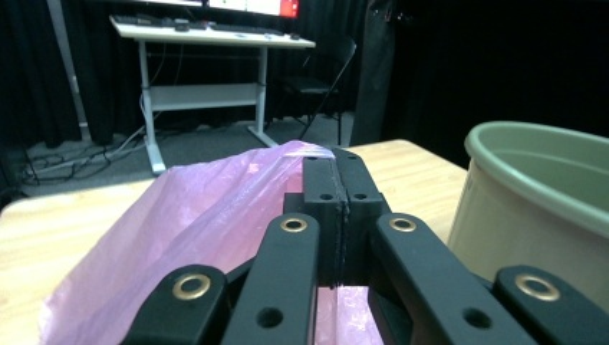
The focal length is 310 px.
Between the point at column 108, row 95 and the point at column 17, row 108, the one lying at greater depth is the point at column 108, row 95.
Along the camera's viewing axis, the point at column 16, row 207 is 0.41 m out.
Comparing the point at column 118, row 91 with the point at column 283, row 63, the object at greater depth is the point at column 283, row 63.
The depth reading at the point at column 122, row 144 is 1.95 m.
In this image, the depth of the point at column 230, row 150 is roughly 2.13 m.
